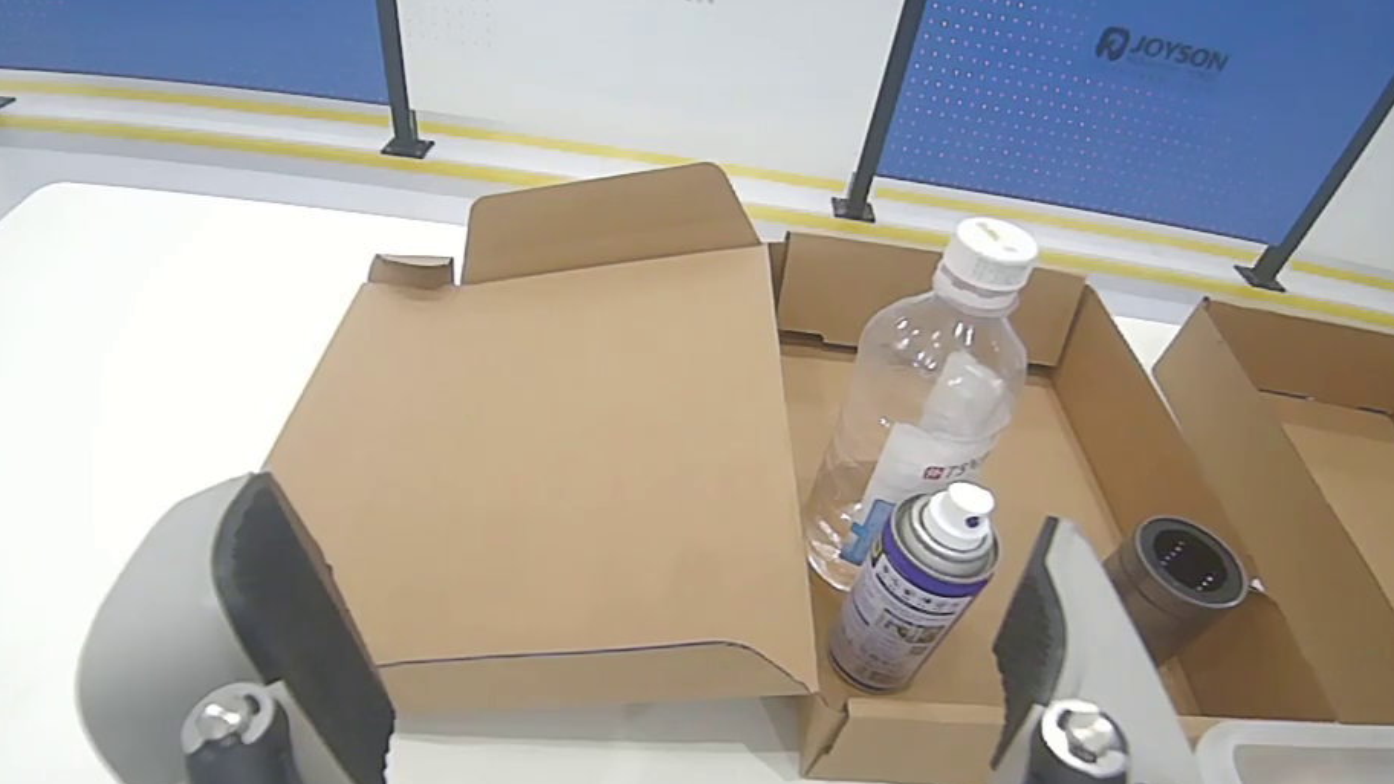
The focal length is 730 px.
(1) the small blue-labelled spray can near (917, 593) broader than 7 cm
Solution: nope
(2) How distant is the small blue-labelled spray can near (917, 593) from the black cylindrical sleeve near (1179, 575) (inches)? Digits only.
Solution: 5.7
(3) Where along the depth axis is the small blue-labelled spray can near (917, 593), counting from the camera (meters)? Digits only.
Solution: 0.275
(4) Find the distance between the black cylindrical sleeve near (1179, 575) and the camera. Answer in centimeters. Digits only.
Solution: 32.4
